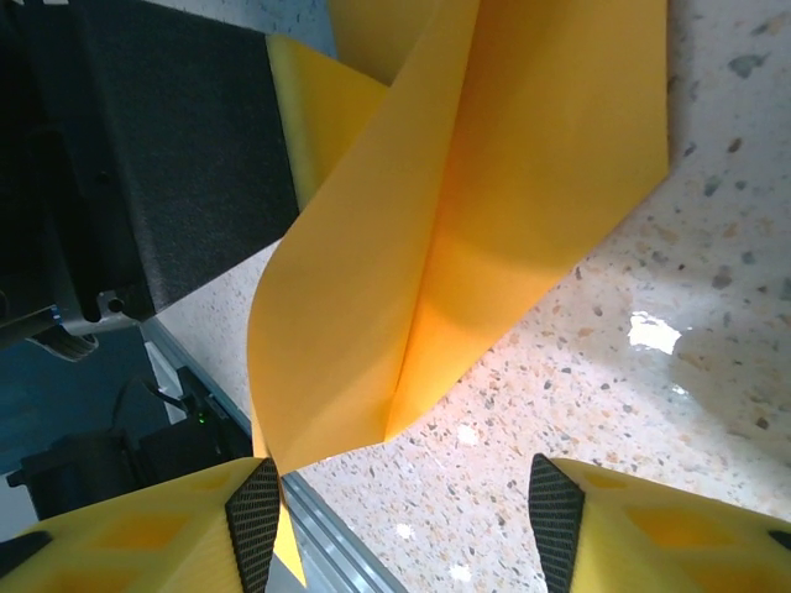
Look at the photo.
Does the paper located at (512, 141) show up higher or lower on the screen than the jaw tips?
higher

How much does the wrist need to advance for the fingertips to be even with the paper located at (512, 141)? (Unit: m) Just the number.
0.042

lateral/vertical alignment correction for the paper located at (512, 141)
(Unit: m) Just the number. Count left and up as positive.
[-0.023, +0.057]

